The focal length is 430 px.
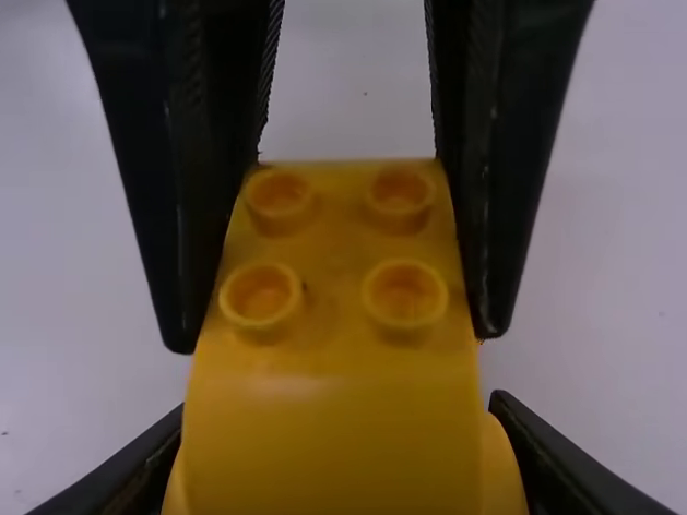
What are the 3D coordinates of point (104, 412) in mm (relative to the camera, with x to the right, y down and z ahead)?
(-59, 38, 104)

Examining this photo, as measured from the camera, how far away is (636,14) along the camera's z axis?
0.684ft

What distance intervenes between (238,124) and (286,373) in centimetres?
4.1

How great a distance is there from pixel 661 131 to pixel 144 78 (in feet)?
0.591

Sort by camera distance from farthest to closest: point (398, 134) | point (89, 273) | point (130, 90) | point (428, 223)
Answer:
1. point (398, 134)
2. point (89, 273)
3. point (428, 223)
4. point (130, 90)

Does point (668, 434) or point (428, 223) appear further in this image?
point (668, 434)

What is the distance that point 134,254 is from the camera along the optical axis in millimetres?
133

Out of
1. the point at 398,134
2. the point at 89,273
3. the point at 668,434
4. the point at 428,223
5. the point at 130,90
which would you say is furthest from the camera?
the point at 398,134

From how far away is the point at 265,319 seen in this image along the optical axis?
0.182 ft

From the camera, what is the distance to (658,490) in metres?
0.089

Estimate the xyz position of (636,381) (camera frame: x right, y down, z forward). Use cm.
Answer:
(7.2, 3.0, 10.3)

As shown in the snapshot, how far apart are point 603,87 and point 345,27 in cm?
12.0

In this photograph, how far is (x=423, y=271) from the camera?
5.8 centimetres

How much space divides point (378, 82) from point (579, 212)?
9.7 centimetres

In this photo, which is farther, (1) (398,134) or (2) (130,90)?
(1) (398,134)

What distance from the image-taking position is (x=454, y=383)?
0.053m

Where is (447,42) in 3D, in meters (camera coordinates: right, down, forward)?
(0.017, -0.035, 0.070)

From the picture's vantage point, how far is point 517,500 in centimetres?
6.3

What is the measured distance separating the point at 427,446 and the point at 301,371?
0.060 feet

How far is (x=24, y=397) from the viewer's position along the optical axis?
10.8 cm

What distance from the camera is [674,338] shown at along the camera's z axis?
0.358ft

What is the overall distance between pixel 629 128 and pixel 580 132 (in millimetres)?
19
